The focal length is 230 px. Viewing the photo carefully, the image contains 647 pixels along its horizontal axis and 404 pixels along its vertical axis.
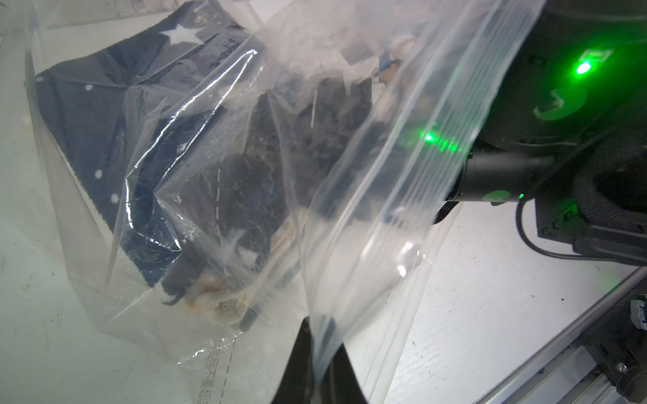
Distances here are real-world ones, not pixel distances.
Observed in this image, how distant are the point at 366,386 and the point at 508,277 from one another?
22.6 centimetres

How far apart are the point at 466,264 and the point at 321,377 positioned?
0.992 ft

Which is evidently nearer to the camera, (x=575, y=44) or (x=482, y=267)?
(x=575, y=44)

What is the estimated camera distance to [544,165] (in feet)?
0.447

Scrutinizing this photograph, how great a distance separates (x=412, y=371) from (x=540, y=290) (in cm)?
20.5

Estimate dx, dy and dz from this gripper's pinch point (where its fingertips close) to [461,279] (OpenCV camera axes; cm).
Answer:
(18.1, 4.6, 19.5)

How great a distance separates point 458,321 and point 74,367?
402 mm

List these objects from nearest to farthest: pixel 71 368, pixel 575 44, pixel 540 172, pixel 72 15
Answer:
pixel 575 44 → pixel 540 172 → pixel 71 368 → pixel 72 15

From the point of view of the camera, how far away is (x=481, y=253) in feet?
1.006

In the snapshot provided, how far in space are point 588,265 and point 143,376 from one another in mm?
559

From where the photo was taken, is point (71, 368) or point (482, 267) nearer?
point (71, 368)

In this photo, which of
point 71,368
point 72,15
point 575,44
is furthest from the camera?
point 72,15

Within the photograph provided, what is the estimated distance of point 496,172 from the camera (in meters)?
0.142

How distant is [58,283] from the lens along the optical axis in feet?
0.774

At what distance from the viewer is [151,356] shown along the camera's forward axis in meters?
0.223

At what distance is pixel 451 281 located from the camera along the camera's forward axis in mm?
288

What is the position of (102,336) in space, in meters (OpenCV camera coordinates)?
(-0.217, 0.128, 0.225)

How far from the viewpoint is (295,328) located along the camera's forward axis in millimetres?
224

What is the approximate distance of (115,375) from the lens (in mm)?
215

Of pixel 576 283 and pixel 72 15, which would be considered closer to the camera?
pixel 576 283

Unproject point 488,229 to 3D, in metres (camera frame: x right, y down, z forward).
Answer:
(0.238, 0.040, 0.321)

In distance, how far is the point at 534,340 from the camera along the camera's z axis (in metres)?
0.271

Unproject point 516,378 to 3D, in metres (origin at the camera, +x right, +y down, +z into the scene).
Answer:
(0.219, 0.188, 0.253)

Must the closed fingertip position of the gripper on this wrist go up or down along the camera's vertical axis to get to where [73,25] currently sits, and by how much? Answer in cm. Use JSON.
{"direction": "up", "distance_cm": 31.8}

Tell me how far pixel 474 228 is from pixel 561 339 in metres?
0.150

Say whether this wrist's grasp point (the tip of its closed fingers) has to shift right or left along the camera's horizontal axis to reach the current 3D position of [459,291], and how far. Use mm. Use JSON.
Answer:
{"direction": "right", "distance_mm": 175}

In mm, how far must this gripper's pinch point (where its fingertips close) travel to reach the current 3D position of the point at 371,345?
191
